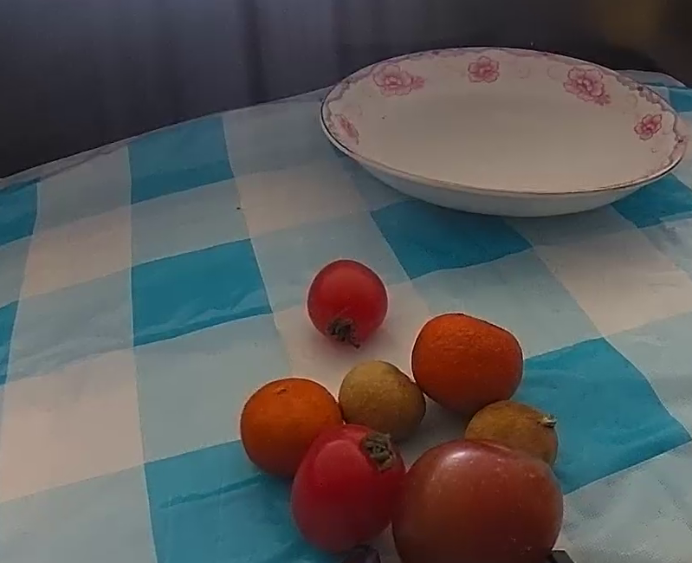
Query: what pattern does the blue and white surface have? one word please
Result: checkered
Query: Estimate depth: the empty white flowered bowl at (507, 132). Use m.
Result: Roughly 0.34 metres from the viewpoint.
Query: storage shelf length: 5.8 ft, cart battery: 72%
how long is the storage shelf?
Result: the storage shelf is 5.8 ft long.
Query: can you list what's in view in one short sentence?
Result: there's a white bowl and a group of red, orange and tan round fruits on a tablecloth.
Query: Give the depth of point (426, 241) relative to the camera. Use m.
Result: Somewhere near 0.28 metres.
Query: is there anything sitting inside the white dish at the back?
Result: no, nothing in it
